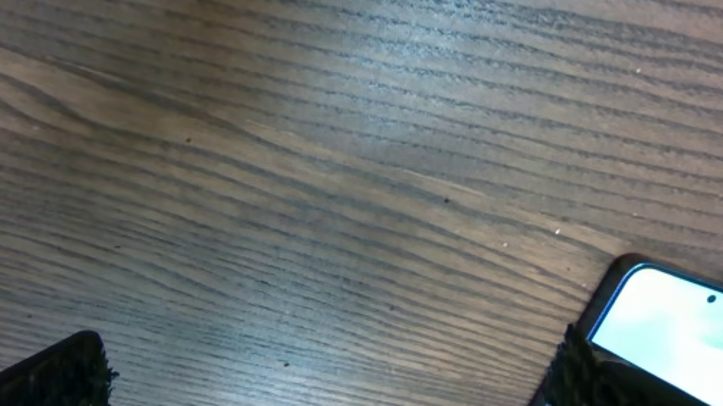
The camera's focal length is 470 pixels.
Only counting the approach direction, the phone is forward of the fingertip plane by 2.5 inches.
The horizontal offset in the image from the tool tip to the phone is 5.3 inches to the right.
